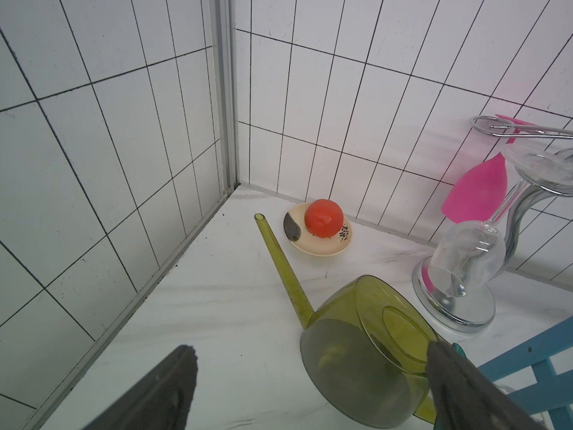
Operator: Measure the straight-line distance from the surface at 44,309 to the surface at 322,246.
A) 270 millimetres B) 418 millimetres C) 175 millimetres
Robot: B)
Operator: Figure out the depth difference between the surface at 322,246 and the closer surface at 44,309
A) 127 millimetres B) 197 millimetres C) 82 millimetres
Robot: B)
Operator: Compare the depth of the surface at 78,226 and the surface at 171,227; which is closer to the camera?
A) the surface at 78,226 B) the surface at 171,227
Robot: A)
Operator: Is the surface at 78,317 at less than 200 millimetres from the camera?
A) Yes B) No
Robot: B)
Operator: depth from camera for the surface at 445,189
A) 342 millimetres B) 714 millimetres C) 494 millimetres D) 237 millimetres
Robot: C)
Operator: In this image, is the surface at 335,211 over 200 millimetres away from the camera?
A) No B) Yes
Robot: B)
